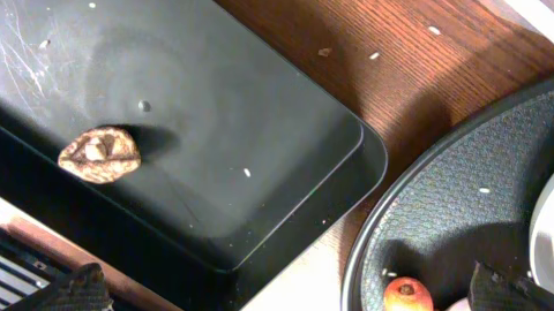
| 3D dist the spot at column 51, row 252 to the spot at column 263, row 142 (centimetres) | 21.6 |
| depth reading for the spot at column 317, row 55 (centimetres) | 22.1 |
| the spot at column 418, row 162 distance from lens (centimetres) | 22.6 |
